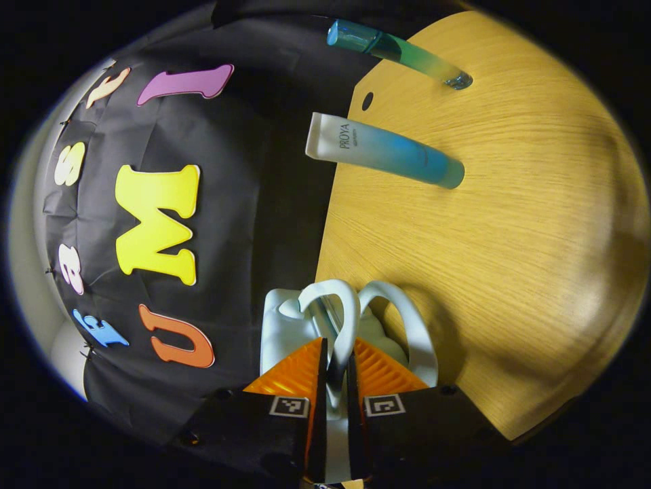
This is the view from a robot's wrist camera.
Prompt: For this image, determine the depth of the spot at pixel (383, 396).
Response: Approximately 6.3 centimetres

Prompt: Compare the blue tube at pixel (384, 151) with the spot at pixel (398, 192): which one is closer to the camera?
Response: The blue tube at pixel (384, 151)

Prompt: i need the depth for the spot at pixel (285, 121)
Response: Approximately 44.6 centimetres

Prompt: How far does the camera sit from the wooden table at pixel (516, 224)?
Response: Approximately 10.2 centimetres

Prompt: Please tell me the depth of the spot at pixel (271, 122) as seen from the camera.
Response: Approximately 43.8 centimetres

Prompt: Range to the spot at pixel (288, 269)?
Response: Approximately 55.3 centimetres

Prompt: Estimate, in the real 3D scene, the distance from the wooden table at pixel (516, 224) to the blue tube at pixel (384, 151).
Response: Approximately 10.5 centimetres

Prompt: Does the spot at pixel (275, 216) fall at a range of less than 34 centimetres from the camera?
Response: No

